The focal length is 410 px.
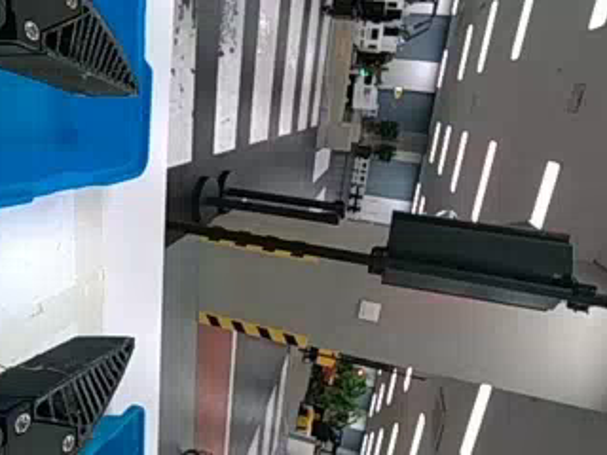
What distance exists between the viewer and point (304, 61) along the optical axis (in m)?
4.837

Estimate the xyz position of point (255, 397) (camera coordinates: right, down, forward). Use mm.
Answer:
(-623, 2167, 5202)

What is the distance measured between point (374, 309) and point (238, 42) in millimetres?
2000

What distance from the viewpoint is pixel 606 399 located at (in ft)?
8.098

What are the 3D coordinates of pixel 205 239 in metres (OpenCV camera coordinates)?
(-0.656, 0.082, 2.718)

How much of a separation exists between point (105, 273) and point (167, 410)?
2495mm

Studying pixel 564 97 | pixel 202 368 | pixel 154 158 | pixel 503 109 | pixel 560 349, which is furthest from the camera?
pixel 503 109

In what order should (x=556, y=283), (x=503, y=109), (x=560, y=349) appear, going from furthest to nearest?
(x=503, y=109) > (x=560, y=349) > (x=556, y=283)

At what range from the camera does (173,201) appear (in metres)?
2.279

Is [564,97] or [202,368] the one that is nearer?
[202,368]

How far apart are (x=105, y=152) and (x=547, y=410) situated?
3.927m

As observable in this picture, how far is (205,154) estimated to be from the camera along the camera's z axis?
8.502 ft

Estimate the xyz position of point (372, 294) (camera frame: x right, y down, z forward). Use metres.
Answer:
(0.427, 0.421, 2.589)

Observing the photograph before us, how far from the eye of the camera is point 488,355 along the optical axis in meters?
2.542

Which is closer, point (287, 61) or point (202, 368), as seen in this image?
point (202, 368)

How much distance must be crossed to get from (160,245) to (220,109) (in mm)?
2227

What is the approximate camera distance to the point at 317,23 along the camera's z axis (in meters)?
5.278

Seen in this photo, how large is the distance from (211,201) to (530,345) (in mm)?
2132

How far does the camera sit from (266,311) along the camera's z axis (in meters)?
2.764

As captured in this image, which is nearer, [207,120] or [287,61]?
[207,120]

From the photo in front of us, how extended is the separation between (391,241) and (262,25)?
7.494 feet

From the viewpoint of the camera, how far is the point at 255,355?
15.763ft

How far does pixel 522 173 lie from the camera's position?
4773 mm
